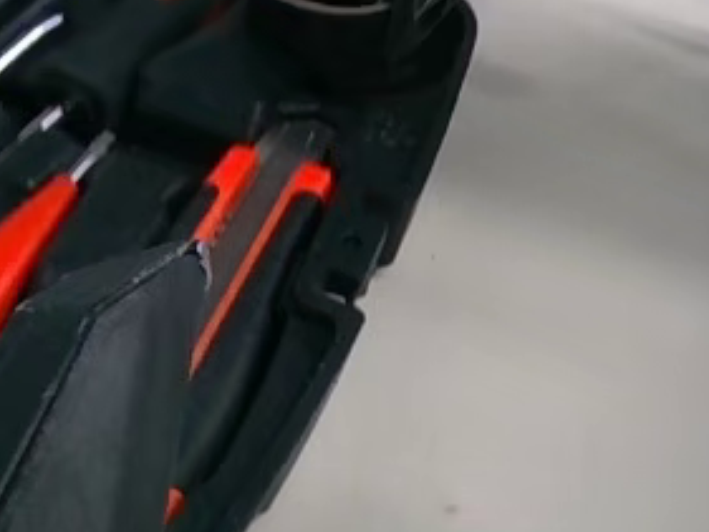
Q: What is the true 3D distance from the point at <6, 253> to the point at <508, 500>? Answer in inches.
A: 4.6
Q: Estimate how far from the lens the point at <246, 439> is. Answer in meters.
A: 0.197
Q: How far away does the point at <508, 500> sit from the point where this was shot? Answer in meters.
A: 0.208
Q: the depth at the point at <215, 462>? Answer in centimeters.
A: 19.4
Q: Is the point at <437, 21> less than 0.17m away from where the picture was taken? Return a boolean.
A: False
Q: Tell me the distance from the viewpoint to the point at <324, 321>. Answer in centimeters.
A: 21.5
